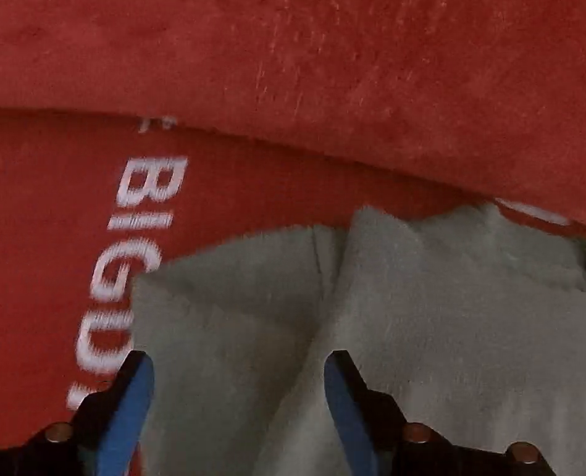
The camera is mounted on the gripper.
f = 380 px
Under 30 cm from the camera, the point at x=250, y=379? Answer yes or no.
Yes.

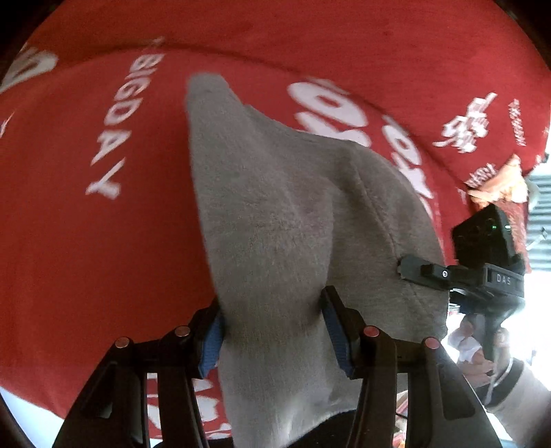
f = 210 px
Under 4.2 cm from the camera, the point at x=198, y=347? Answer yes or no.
No.

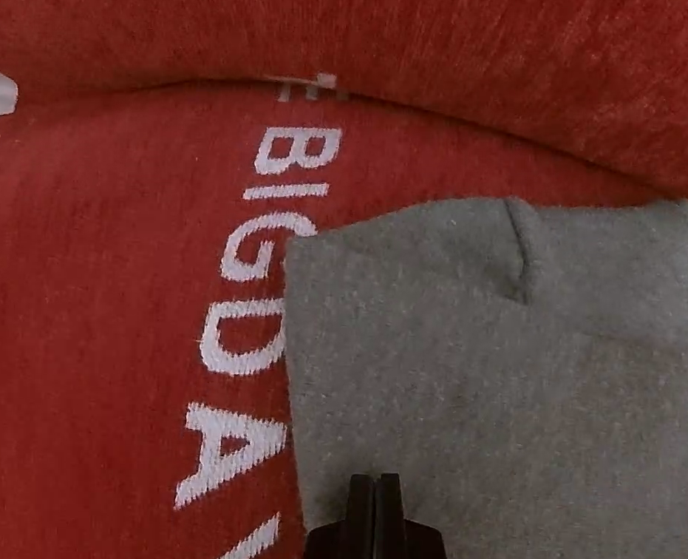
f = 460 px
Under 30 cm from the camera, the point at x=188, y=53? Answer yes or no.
Yes.

